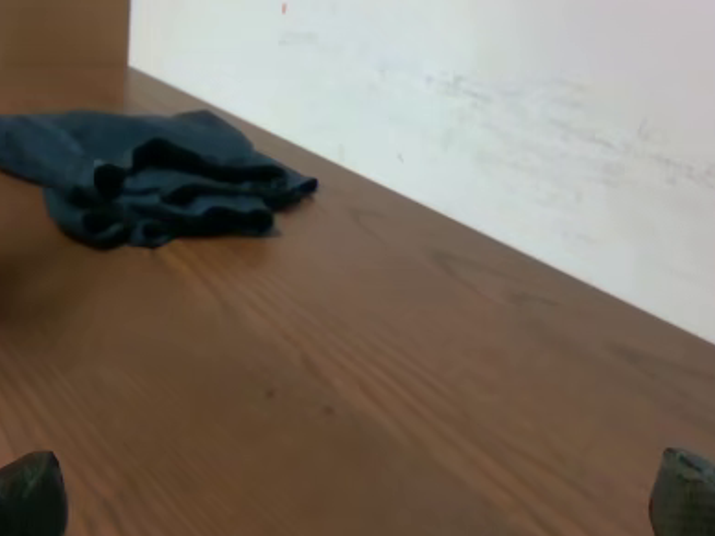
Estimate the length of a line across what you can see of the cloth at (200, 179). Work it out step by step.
Physical size ~ 28.6 cm
Endpoints: (24, 179), (314, 179)
Apparent size = 314 - 24 = 290 px
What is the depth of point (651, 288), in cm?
58.3
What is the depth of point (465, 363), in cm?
45.2
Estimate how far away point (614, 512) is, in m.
0.348
